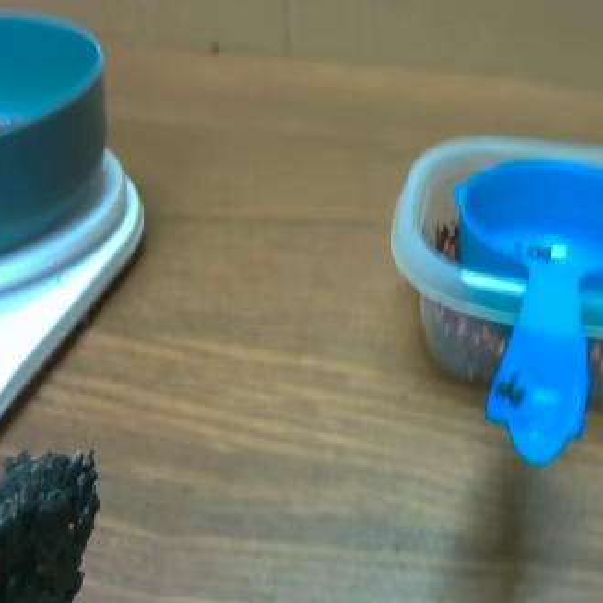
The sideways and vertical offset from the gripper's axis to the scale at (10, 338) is 6.5 inches left and 2.4 inches down.
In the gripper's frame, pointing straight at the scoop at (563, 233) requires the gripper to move down.
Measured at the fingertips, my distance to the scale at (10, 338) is 9.0 inches.
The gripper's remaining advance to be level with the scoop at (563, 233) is 8.1 inches.
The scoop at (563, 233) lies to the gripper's right.
